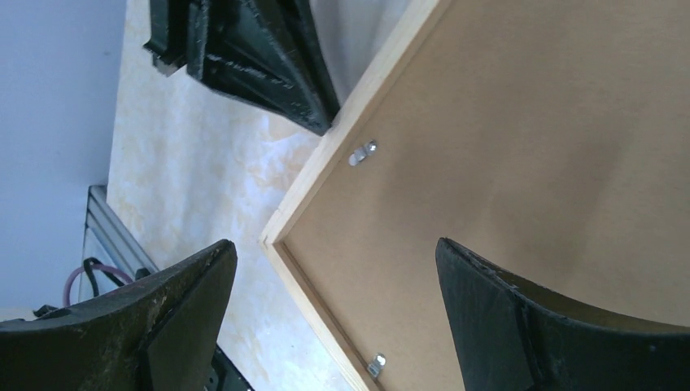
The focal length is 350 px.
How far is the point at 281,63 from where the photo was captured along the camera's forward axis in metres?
0.190

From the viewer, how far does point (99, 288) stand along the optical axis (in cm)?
42.6

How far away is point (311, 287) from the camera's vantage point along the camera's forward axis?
0.850 feet

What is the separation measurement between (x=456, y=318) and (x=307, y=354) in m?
0.194

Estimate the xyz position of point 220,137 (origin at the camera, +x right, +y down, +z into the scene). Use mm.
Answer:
(-120, -58, 336)

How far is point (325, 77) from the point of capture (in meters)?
0.210

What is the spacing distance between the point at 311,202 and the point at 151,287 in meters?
0.169

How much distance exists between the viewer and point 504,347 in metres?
0.088

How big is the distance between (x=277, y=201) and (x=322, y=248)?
6.6cm

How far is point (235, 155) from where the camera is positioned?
1.062ft

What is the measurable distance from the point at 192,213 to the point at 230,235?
0.071m

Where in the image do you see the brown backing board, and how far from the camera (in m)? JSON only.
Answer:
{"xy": [529, 163], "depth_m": 0.174}

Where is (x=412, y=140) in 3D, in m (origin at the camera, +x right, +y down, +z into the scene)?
(0.040, -0.034, 0.209)

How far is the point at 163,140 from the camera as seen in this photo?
407 mm

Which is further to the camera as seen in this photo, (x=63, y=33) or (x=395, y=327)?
(x=63, y=33)

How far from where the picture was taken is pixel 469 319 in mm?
113

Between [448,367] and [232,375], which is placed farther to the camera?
[232,375]

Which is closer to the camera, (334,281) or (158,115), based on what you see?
(334,281)
